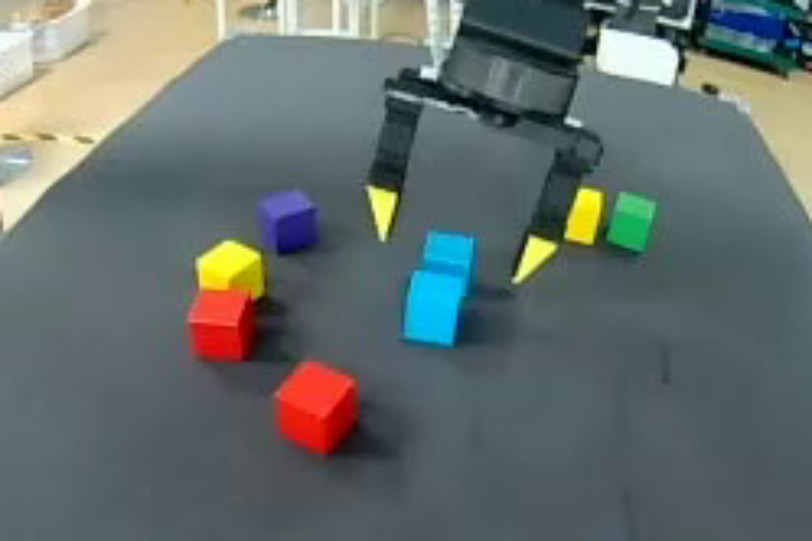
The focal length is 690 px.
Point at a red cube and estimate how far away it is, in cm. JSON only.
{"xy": [321, 399], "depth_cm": 33.6}
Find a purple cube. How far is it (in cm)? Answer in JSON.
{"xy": [285, 213], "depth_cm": 46.0}
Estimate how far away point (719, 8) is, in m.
3.281
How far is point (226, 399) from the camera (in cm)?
37.5
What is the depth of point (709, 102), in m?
0.748
